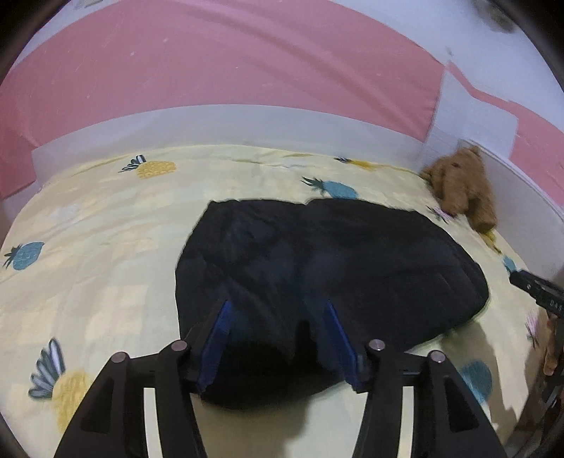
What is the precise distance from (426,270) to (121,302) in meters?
0.395

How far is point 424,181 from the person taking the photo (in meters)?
0.846

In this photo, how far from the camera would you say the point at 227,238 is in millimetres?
237

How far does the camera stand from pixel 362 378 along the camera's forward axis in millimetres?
61

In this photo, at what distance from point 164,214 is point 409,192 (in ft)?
2.691

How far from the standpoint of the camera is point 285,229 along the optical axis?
0.821 ft

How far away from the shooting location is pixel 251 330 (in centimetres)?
17.0

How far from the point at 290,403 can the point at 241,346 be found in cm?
10.1

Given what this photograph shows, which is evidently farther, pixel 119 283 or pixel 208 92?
pixel 208 92

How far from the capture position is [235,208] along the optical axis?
28.2cm

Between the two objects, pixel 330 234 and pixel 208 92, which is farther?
pixel 208 92

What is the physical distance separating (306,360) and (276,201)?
0.223 m

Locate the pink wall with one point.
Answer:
[226,60]

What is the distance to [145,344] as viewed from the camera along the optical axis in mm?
204

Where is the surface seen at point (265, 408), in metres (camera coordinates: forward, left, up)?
(0.180, 0.014, -0.171)

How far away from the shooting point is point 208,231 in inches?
9.78

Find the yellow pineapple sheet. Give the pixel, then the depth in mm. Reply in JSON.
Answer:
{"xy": [106, 218], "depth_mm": 336}

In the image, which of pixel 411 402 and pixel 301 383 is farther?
pixel 411 402

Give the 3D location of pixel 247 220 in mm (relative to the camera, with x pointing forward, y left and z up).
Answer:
(259, 38, 30)
